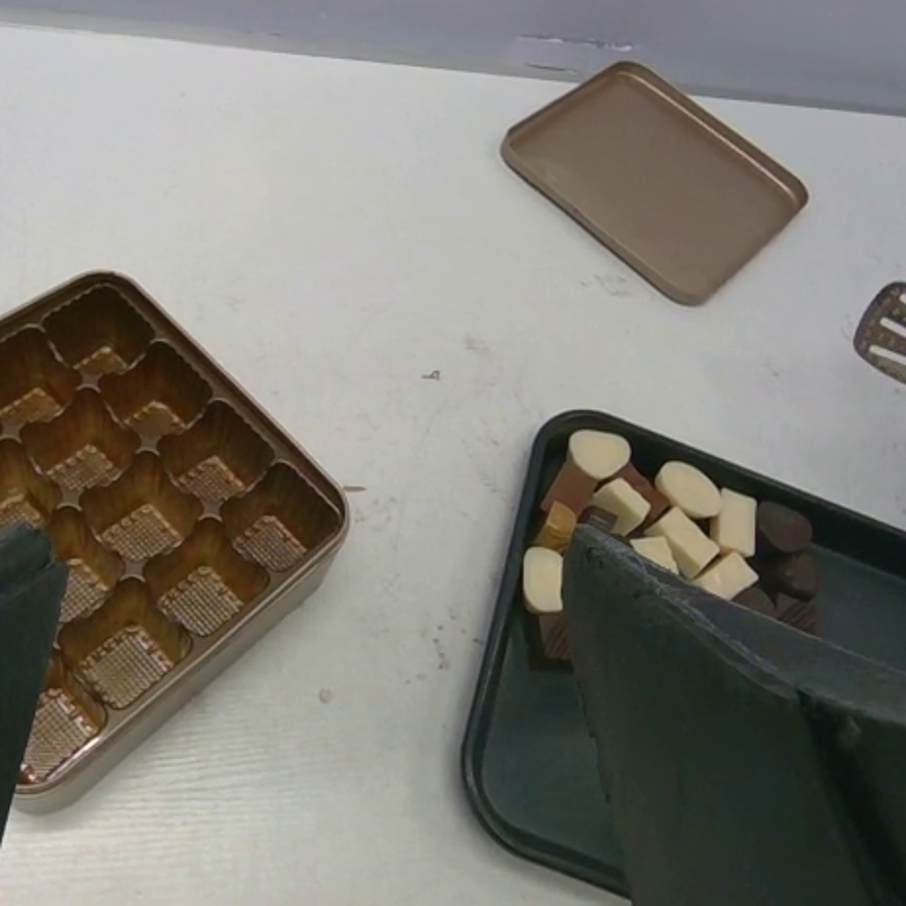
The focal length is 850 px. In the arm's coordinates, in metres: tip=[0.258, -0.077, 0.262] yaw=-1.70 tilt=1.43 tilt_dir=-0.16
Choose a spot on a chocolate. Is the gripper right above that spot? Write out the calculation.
Chocolate: pixel (783, 524)
Where the gripper would land: (198, 781)
Offset right in the image ~ 0.309 m
Offset up in the image ~ 0.145 m
Image right, in the arm's axes = (cos(yaw), sin(yaw)) = (cos(-1.70), sin(-1.70)) = (-0.129, -0.992)
Image up, in the arm's axes = (-sin(yaw), cos(yaw)) = (0.992, -0.129)
Move = offset right * image right + offset up * image up = 0.309 * (-0.129, -0.992) + 0.145 * (0.992, -0.129) = (0.104, -0.325) m
Goal = tip + move = (0.258, -0.077) + (0.104, -0.325) = (0.362, -0.402) m
Length of the move = sqrt(0.104**2 + (-0.325)**2) = 0.341 m
Lined up (within 0.02 m)? 0.341 >= 0.02, so no
